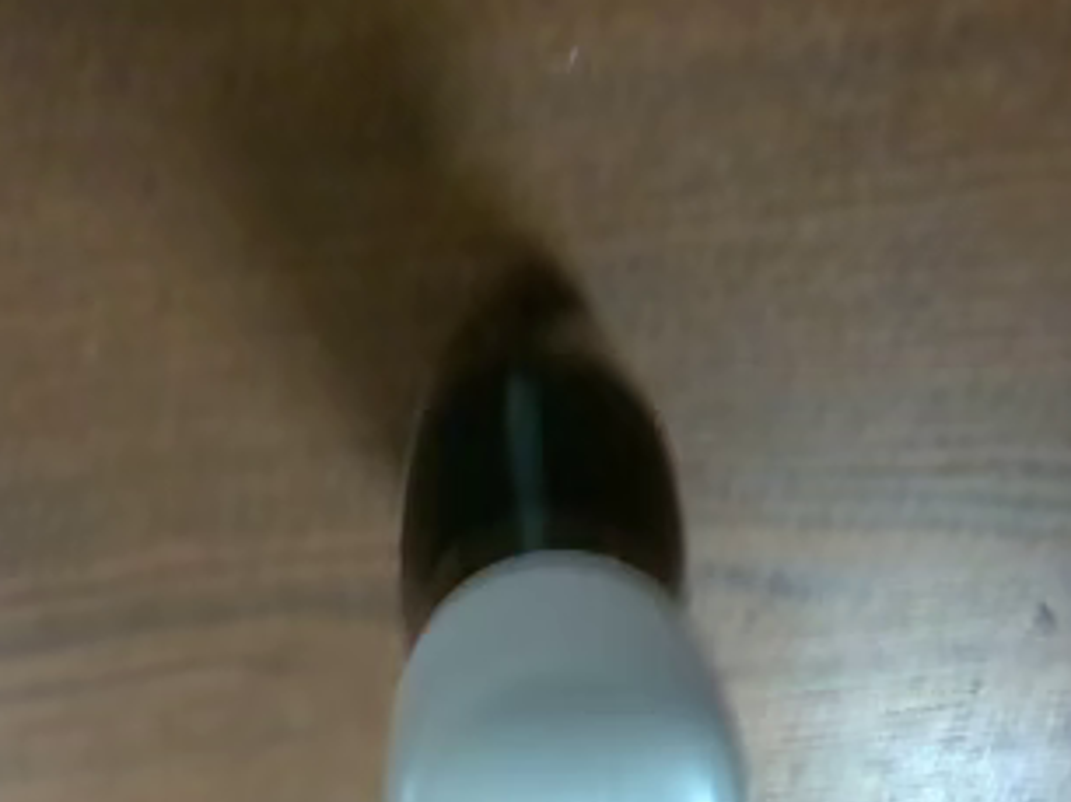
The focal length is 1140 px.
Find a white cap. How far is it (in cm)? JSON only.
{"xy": [561, 761], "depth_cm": 8.8}
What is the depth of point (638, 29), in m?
0.174
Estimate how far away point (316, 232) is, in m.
0.182
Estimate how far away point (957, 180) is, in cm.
18.4
